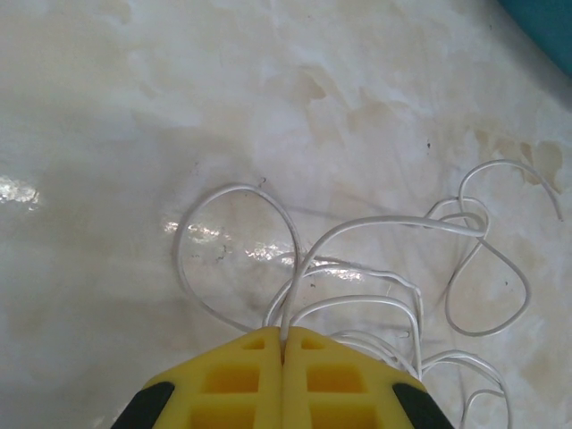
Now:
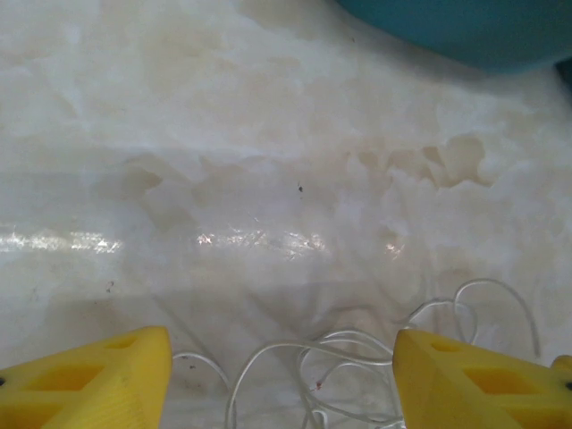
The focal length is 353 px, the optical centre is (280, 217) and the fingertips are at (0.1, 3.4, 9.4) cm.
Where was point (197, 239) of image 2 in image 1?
[342, 162]
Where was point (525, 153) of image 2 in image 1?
out of view
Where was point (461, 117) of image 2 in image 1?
[551, 126]
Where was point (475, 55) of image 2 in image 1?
out of view
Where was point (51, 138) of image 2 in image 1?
[244, 21]
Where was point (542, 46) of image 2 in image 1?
out of view
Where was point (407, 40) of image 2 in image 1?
[536, 41]
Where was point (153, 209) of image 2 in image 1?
[313, 120]
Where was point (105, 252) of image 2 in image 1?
[265, 149]
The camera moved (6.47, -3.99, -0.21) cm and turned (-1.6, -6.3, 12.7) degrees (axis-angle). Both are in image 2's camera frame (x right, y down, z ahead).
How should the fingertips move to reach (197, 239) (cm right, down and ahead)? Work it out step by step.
In image 1: (342, 162)
Lens distortion: small
Without the rotation = (342, 162) rotated by (1.6, 6.3, -12.7) degrees = (368, 133)
Shift in x = 368 - 197 = 171 px
Pixels from centre = 368 - 280 = 88 px
Depth = (focal length * move right - pixels from centre * move ahead) / shift = (353 * 6.47 - 88 * (-0.21)) / 171 = (2283.91 - (-18.48)) / 171 = 2302.39 / 171 = 13.5 cm
Right of the camera = (x - centre x) * depth / focal length = (197 - 280) * 13.5 / 353 = -3.2 cm
Down from the camera = (y - centre y) * depth / focal length = (239 - 217) * 13.5 / 353 = 0.8 cm
From the fingertips = (right, down, depth) - fingertips = (-3.2, 0.8, 13.5) - (0.1, 3.4, 9.4) = (-3.3, -2.6, 4.1) cm
If I closed now, would that point be between the fingertips? no
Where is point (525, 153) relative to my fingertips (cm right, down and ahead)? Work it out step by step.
In image 1: out of view, so can't triangulate
Estimated depth ≈ 19.2 cm
Right of the camera ≈ 13.6 cm
Down from the camera ≈ -3.5 cm
From the fingertips = (right, down, depth) - fingertips = (13.6, -3.5, 19.2) - (0.1, 3.4, 9.4) = (13.5, -6.9, 9.8) cm
If I closed now, would that point be between the fingertips? no
